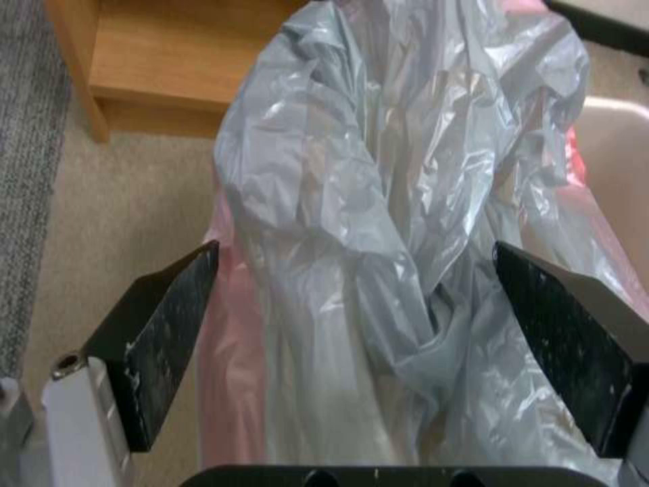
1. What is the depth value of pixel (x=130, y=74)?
approximately 34.3 cm
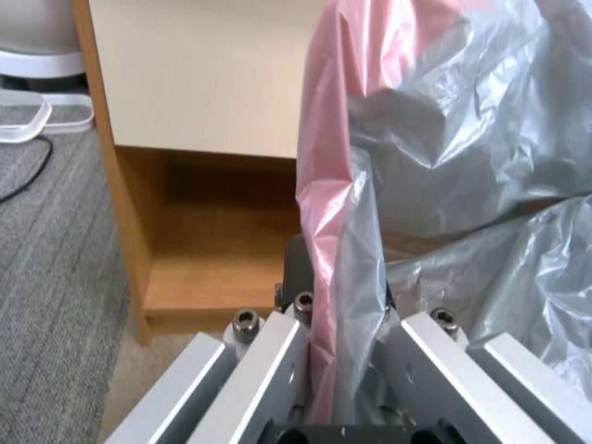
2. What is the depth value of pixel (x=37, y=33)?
approximately 75.8 cm
